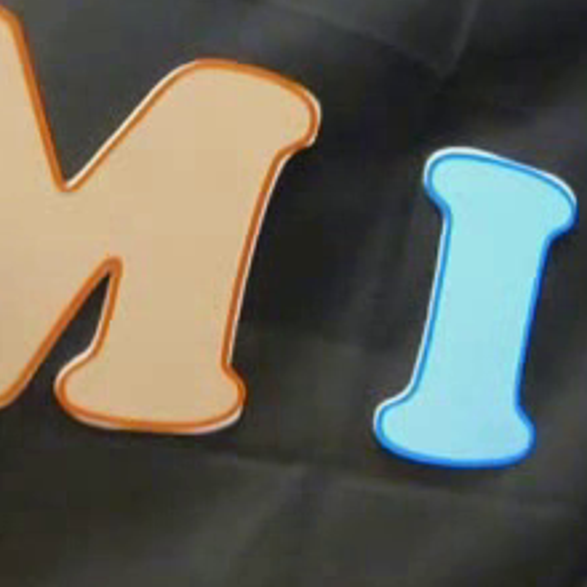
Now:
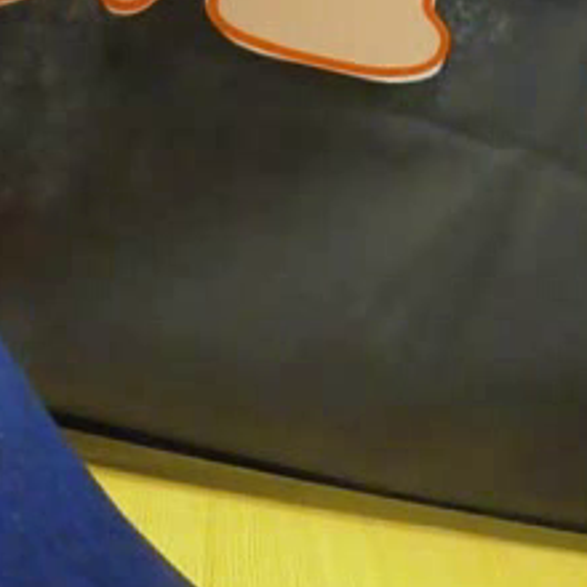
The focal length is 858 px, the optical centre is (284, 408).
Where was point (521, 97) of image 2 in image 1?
[306, 421]
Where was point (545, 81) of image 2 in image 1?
[324, 405]
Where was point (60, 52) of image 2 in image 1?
out of view
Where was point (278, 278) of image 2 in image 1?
out of view
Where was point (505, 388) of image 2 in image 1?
out of view
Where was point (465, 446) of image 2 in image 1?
out of view
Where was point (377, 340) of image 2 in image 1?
out of view
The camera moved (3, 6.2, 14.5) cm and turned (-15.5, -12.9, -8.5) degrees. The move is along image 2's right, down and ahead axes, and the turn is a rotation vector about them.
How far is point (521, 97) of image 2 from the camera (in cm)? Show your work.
Match in image 1: (306, 421)
Lens distortion: too large to triangulate
Depth by eye ≈ 46.0 cm
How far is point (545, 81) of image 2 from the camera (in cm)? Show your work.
Match in image 1: (324, 405)
Lens distortion: too large to triangulate
Depth by eye ≈ 45.6 cm
